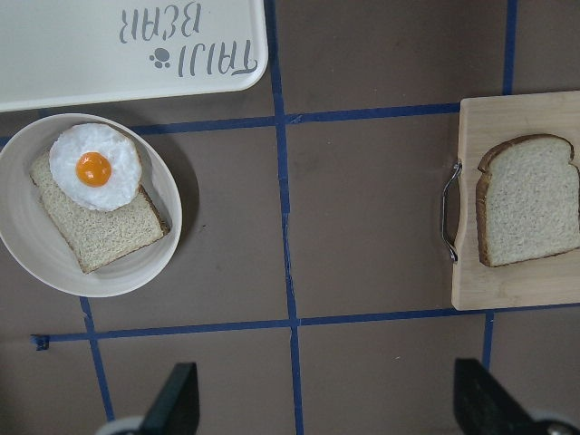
### Say whether the tray at pixel column 71, row 52 is less than 300 mm from the pincer tips. Answer in JSON.
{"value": false}

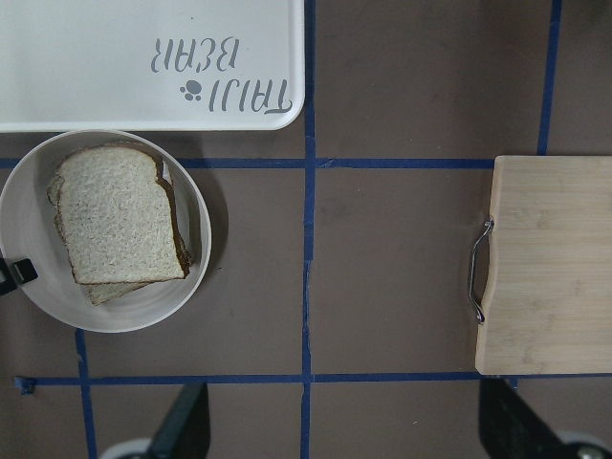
### Say whether the bread at pixel column 111, row 196 is less than 600 mm from the pincer tips. Answer in JSON.
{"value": true}

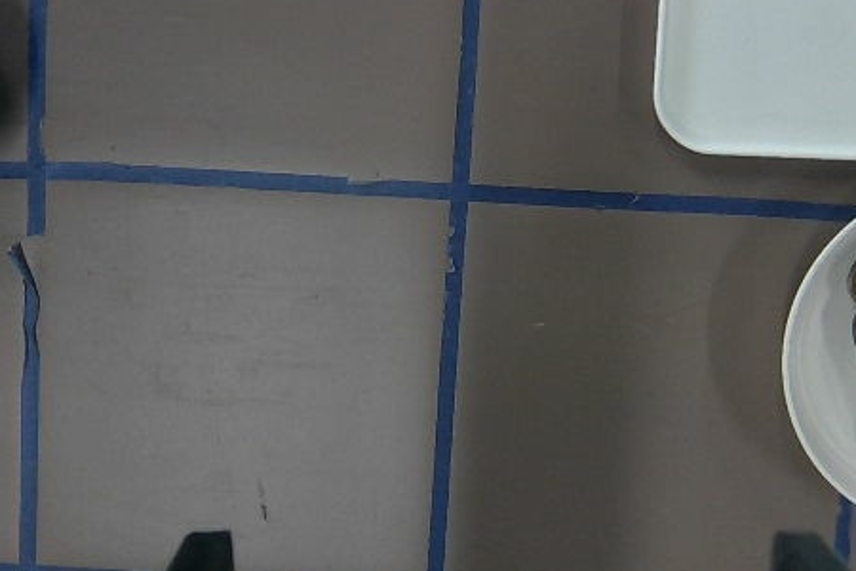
### Say whether the plate at pixel column 834, row 413 is less than 200 mm from the pincer tips. Answer in JSON.
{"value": false}

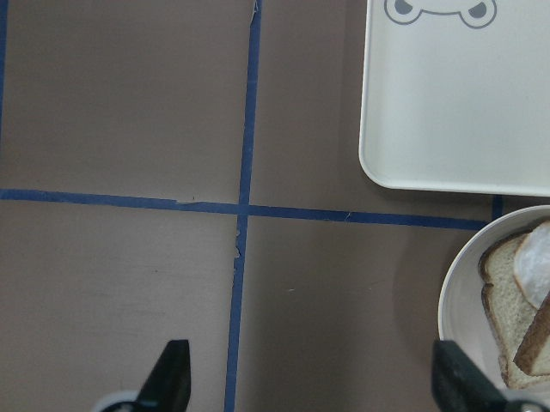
### Say whether the tray at pixel column 455, row 107 is less than 100 mm from the pincer tips. Answer in JSON.
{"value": false}

